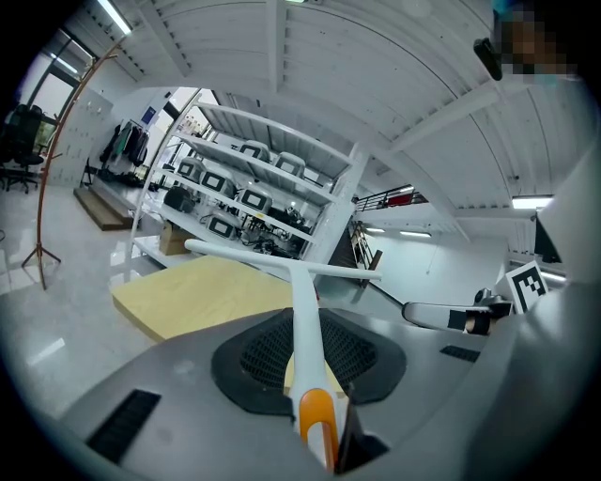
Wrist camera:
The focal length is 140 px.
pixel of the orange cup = No orange cup in this image.
